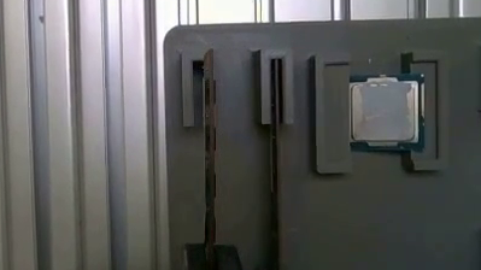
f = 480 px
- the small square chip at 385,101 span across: 3.3 centimetres
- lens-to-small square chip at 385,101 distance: 23.0 centimetres
